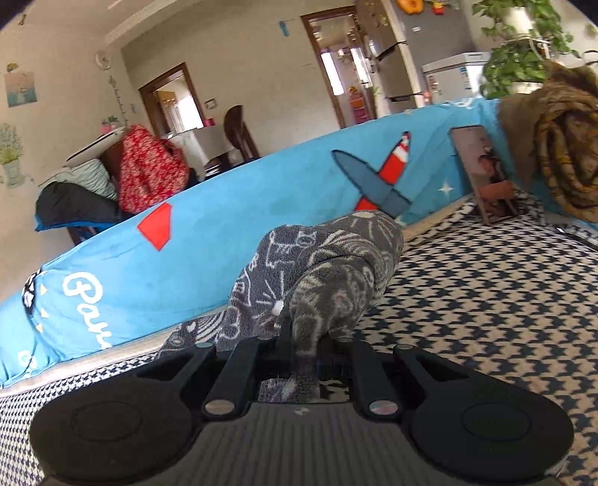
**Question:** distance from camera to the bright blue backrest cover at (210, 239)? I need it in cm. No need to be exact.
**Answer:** 36 centimetres

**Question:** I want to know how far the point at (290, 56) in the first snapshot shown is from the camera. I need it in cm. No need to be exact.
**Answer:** 297 centimetres

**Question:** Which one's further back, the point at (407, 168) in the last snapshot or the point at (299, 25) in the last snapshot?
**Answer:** The point at (299, 25) in the last snapshot

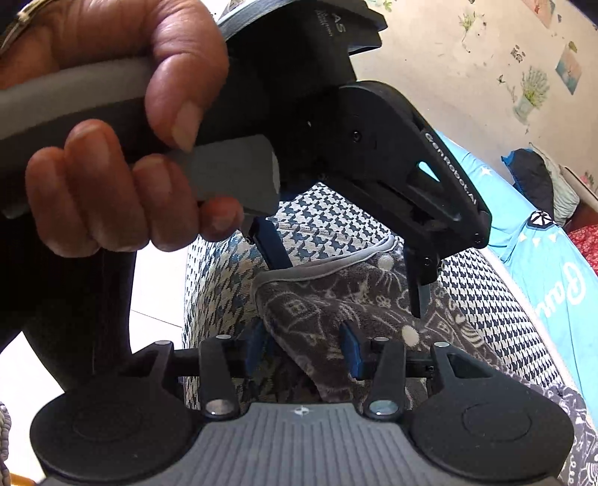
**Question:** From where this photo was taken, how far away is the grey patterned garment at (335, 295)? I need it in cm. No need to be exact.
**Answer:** 19 centimetres

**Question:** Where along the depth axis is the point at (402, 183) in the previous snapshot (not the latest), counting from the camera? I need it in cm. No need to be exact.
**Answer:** 37 centimetres

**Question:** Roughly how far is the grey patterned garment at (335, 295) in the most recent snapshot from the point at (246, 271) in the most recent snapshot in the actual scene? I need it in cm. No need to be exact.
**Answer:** 8 centimetres

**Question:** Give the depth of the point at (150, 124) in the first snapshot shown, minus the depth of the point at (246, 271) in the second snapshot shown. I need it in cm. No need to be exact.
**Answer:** 292 centimetres

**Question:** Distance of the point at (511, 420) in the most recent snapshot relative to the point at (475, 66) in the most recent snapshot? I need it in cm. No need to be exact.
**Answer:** 182 centimetres

